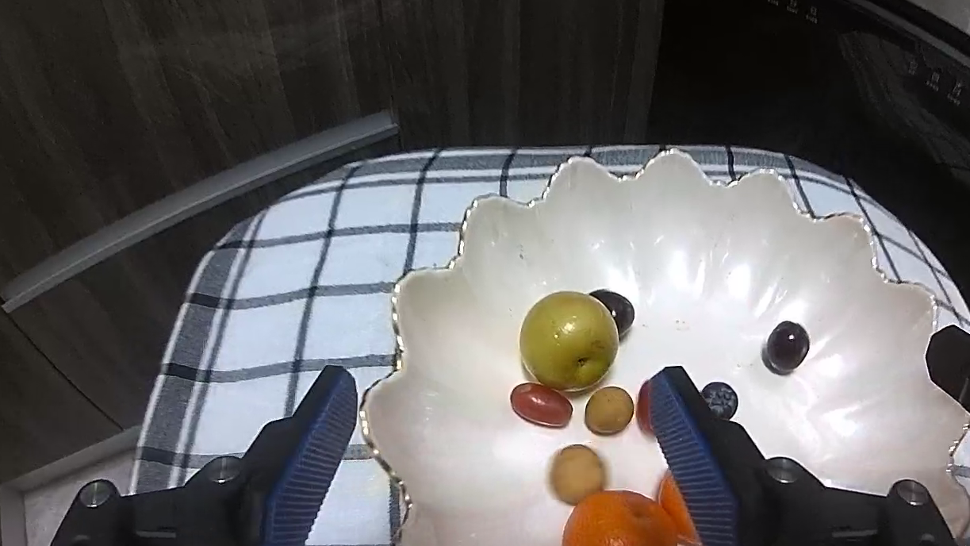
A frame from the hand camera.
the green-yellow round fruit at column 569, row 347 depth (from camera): 21.7 centimeters
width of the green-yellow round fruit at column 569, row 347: 4.8 centimeters
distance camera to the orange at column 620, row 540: 15.2 centimeters
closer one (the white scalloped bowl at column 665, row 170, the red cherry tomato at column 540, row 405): the red cherry tomato
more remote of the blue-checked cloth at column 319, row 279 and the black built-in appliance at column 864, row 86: the black built-in appliance
